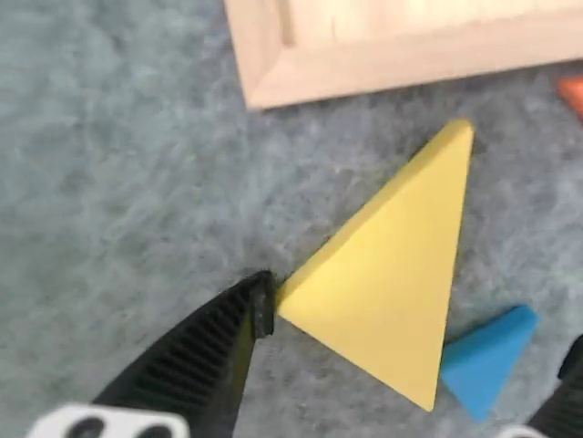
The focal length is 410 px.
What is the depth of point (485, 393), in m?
0.139
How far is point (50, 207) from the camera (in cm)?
10.2
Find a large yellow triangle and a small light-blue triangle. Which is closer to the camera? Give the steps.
Large yellow triangle: pixel (392, 284), depth ≈ 11.0 cm
Small light-blue triangle: pixel (483, 360), depth ≈ 13.1 cm
Comparison: 11.0 < 13.1
Answer: large yellow triangle
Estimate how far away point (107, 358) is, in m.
0.127
